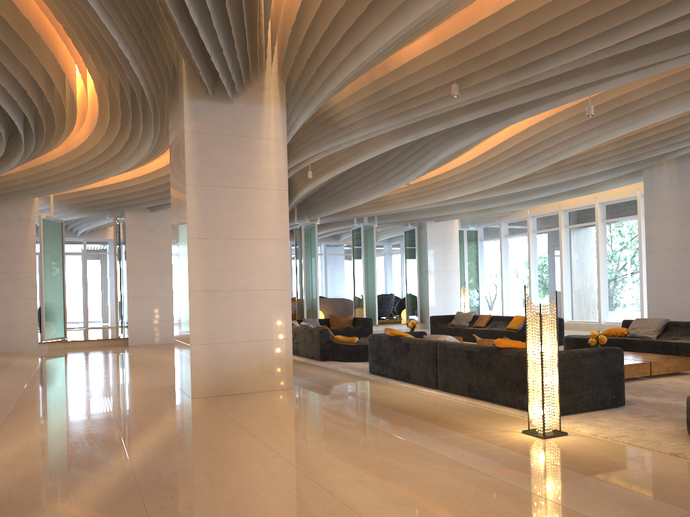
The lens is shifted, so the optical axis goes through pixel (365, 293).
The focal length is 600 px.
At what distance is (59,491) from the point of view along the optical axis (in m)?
3.65

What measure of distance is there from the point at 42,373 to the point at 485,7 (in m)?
8.68

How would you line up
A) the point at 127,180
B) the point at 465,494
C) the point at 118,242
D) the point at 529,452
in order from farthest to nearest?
1. the point at 118,242
2. the point at 127,180
3. the point at 529,452
4. the point at 465,494

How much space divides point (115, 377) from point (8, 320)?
24.4 feet

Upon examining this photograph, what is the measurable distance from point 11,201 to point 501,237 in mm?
14144

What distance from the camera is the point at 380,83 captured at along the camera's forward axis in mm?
7791

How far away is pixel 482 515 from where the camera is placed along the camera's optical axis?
3.08m

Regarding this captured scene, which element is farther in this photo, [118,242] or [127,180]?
[118,242]

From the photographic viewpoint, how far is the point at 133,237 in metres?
15.7

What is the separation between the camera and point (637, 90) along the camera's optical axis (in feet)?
27.0

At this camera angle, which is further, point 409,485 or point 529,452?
point 529,452

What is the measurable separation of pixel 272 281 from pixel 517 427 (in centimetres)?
363

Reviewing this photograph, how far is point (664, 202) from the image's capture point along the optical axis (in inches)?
460

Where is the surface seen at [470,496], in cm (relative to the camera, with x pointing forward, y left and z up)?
(337, -59, -115)

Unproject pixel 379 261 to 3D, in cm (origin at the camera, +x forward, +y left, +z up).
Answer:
(2746, -61, 145)

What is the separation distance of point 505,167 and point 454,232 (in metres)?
7.95

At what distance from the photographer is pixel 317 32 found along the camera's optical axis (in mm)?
6096

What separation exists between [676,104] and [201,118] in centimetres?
618

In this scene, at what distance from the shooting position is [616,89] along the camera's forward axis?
8354mm

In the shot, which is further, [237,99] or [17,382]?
[17,382]

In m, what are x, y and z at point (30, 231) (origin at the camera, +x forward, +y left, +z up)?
(14.92, 8.36, 1.53)

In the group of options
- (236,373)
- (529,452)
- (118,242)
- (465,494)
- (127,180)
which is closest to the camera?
(465,494)

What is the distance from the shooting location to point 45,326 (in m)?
15.1
